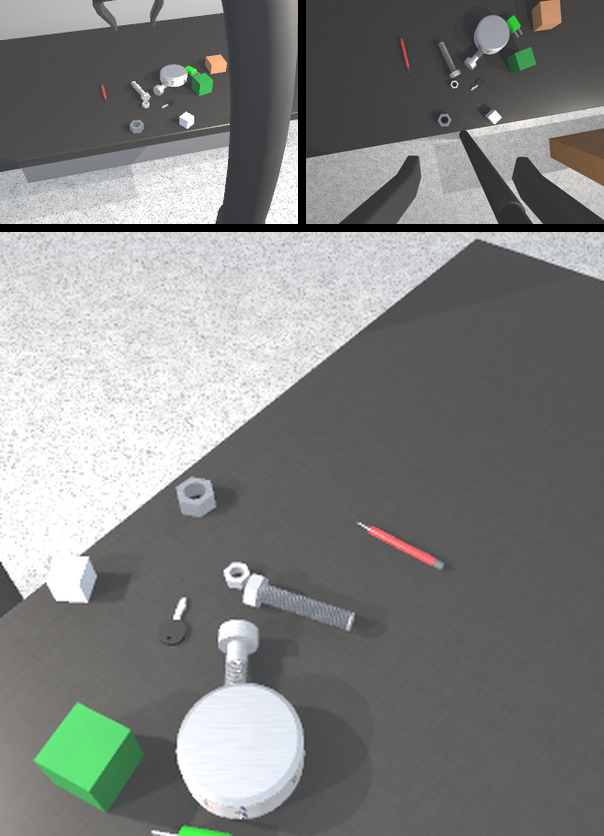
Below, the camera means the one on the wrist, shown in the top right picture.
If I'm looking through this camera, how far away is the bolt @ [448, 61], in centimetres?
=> 36.0 cm
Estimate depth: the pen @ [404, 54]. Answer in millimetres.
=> 360 mm
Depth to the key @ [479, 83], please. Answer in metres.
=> 0.387 m
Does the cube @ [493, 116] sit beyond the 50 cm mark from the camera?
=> No
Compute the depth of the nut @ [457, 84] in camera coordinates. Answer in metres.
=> 0.375 m
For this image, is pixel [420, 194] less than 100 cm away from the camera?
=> No
